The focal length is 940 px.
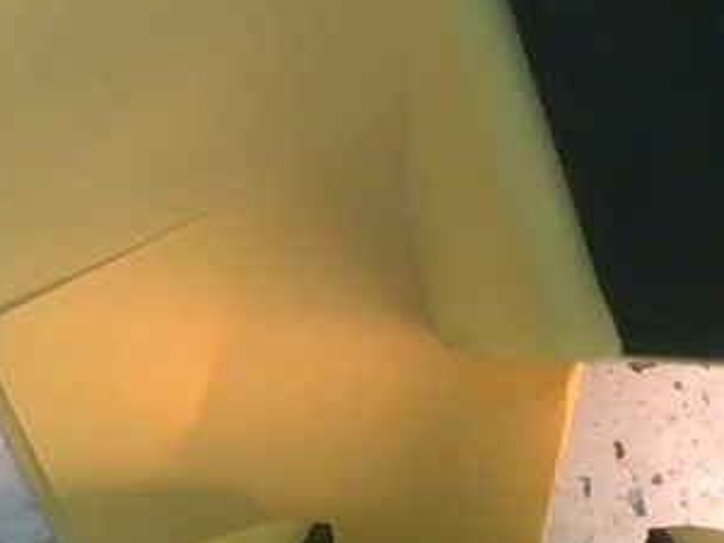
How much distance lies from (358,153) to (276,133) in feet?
0.036

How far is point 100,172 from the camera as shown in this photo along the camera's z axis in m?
0.120

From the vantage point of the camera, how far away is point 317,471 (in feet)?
0.373

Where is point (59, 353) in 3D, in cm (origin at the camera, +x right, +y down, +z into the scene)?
(-3.4, 0.9, 11.3)

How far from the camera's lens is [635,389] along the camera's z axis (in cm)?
12.3

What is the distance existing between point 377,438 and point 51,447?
3.7 cm

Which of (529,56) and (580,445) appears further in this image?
(580,445)

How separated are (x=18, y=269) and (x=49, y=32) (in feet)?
0.104

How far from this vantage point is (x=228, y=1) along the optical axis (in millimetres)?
130

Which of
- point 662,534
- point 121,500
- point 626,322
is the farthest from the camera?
point 121,500

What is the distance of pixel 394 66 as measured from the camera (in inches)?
5.16

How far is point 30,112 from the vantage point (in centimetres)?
12.1

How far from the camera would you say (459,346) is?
0.366ft

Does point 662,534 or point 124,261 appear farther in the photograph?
point 124,261

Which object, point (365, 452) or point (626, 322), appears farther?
point (365, 452)

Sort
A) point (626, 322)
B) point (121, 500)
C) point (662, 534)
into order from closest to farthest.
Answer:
point (626, 322) < point (662, 534) < point (121, 500)

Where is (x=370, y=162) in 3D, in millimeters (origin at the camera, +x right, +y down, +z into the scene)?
(1, -15, 126)

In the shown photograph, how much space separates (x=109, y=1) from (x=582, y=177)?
0.091m

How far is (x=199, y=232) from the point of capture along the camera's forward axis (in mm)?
120

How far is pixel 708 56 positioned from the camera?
0.048 meters

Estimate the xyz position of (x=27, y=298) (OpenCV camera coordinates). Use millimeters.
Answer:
(-38, 3, 114)

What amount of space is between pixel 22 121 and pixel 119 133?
0.011 m

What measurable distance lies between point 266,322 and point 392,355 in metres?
0.016
